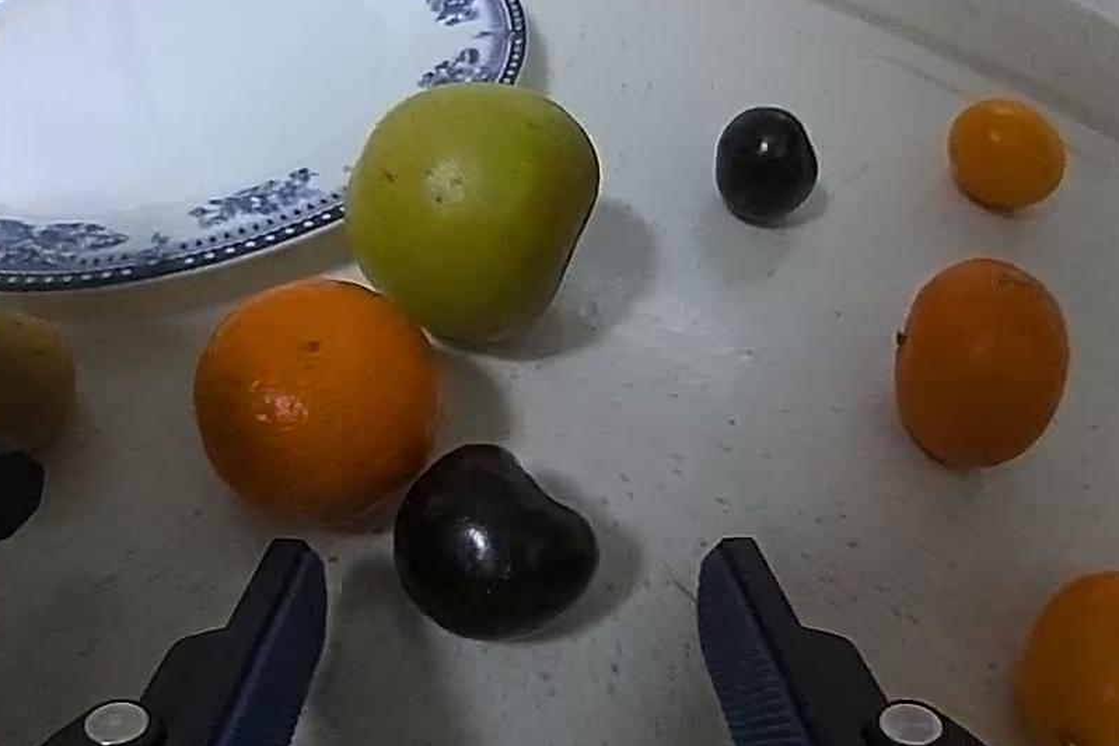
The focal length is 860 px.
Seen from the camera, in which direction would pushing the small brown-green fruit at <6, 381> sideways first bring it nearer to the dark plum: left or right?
right

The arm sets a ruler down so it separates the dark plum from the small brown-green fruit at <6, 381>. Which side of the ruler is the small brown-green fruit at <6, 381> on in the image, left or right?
left

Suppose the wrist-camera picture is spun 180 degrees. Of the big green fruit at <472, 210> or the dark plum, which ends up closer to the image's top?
the dark plum

